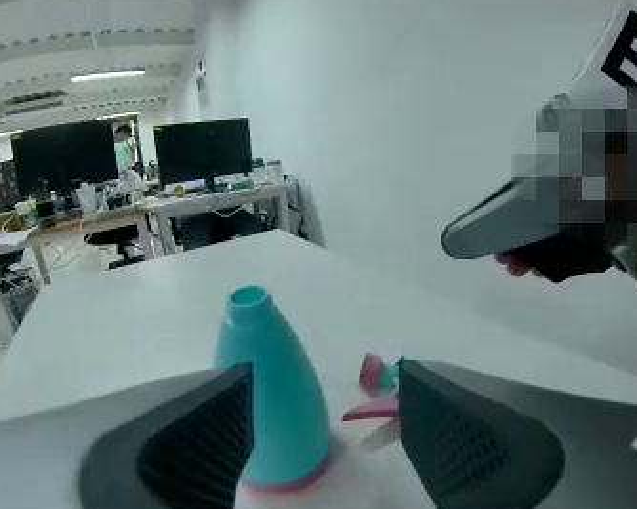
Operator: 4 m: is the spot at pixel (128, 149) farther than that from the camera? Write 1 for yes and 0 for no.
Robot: 0
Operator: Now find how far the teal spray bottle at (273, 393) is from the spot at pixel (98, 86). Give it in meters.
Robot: 6.35 m
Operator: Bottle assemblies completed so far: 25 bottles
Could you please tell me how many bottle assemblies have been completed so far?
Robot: So far, 25 bottles have been assembled.
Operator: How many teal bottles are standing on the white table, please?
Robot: One
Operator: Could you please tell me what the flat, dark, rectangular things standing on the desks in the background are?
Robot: Computer monitors
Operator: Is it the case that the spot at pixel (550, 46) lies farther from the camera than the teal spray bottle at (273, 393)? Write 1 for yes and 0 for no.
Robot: 1
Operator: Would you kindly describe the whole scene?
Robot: A gripper reaches over a white table in a bright office-like room, with a teal bottle and a pink and teal spray nozzle near its jaws. Another gripper-like device is visible at the upper right beside a plain white wall. Cluttered desks with screens stand in the background.
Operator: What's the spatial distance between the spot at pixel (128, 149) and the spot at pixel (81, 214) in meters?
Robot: 1.24 m
